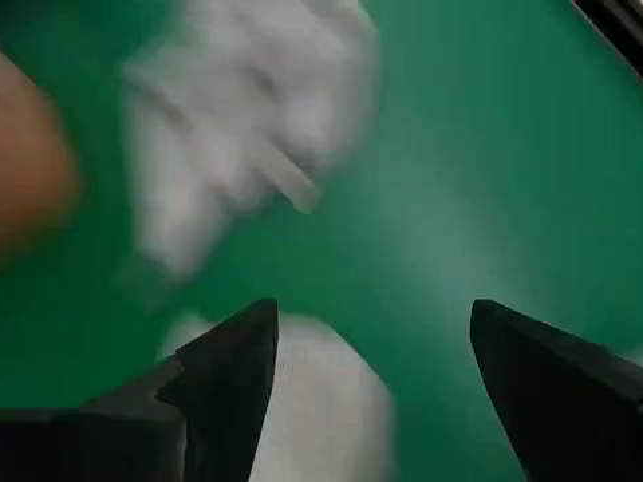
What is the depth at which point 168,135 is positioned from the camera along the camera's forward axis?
364 mm

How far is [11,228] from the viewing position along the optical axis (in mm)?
359

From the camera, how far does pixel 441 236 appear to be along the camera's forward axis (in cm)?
29.6

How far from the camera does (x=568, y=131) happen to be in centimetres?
29.1

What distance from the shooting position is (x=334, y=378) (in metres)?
0.277

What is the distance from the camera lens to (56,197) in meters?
0.366

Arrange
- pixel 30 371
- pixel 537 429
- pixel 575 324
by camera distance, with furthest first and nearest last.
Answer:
pixel 30 371
pixel 575 324
pixel 537 429

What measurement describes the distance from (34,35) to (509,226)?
0.459 metres

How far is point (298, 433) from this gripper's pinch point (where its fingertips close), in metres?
0.194

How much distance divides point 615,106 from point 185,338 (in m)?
0.343

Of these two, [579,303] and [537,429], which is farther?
[579,303]

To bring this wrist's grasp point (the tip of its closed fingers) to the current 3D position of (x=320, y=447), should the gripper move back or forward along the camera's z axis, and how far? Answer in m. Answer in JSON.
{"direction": "forward", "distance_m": 0.157}

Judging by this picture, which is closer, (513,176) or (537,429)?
(537,429)

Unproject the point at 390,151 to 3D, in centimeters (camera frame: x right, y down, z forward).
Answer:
(5.1, -6.5, 31.8)

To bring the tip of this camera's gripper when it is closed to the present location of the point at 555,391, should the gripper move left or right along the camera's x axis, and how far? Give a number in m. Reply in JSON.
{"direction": "right", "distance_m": 0.026}

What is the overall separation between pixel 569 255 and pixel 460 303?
77 mm

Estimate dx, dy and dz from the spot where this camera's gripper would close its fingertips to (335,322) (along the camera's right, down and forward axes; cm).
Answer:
(-0.6, 3.7, 19.0)

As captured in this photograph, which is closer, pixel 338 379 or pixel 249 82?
pixel 338 379

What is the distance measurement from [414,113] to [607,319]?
190 millimetres

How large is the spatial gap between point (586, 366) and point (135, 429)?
67 millimetres

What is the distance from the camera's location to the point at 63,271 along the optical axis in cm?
35.4

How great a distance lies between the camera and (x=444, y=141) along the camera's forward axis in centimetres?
31.0

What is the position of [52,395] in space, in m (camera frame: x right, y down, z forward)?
(-0.201, 0.116, 0.331)

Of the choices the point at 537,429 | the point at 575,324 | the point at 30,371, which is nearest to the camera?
the point at 537,429

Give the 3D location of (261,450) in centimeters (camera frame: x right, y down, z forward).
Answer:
(-3.7, 13.2, 27.3)

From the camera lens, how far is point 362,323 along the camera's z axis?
0.294 metres
